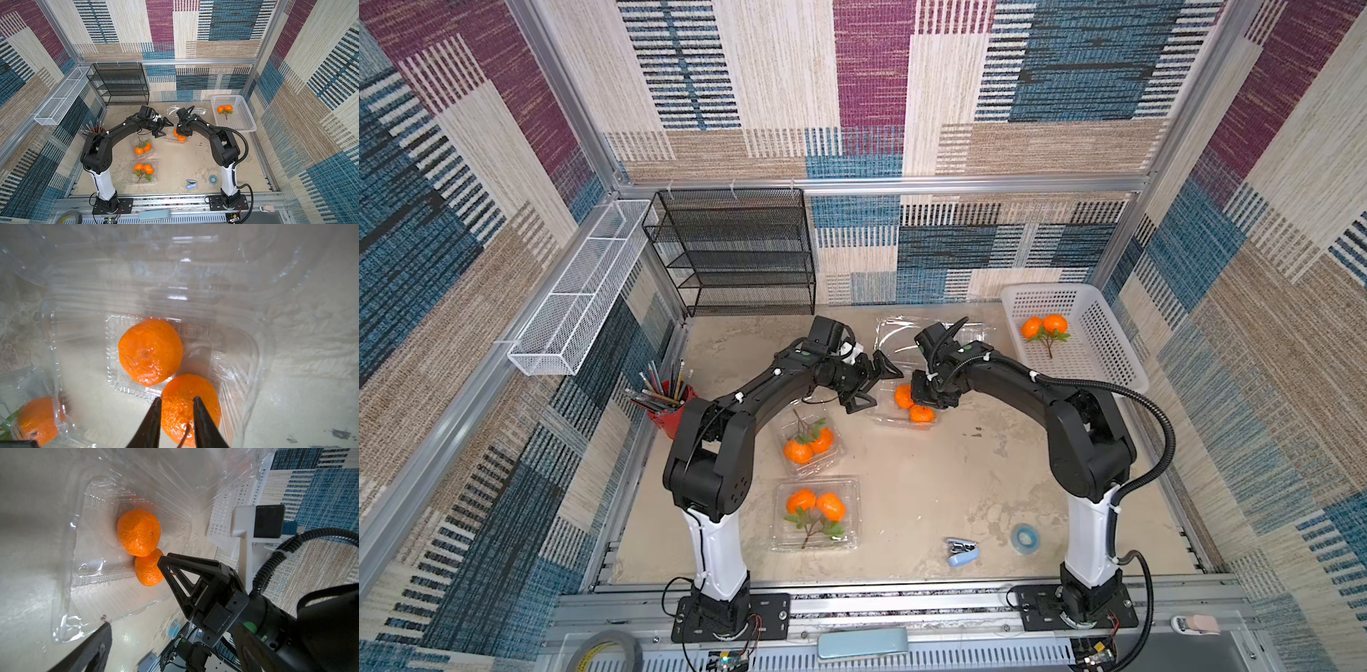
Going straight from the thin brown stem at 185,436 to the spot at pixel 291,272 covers 14.8 cm.
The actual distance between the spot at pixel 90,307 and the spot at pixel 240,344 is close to 18.2 cm.
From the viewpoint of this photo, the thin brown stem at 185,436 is 9.4 cm away.
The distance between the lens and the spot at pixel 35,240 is 16.4 cm.
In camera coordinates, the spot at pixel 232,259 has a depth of 11.2 cm.
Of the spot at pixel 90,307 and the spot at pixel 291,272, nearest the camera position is the spot at pixel 291,272.
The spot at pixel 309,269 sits 10.0 cm from the camera.
